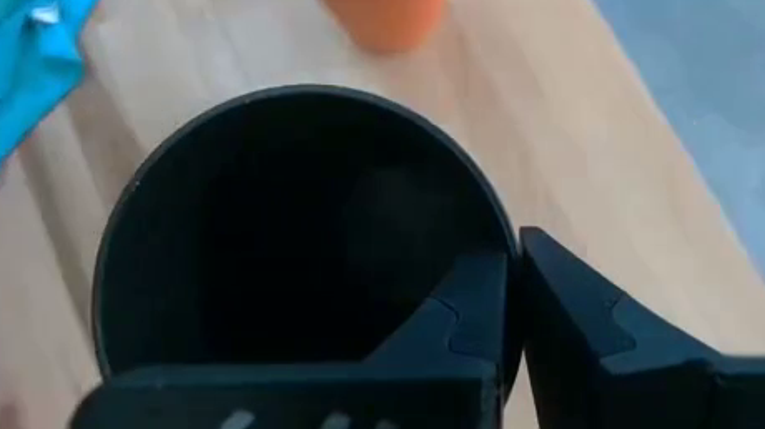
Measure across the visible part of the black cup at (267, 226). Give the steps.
True size ≈ 7.6 cm
Edge pixels: (104, 237), (503, 212)
Size in pixels = √((503 − 104)² + (237 − 212)²) = 400 px
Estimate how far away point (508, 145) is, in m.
0.30
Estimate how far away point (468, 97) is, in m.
0.30
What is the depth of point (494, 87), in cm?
30.6
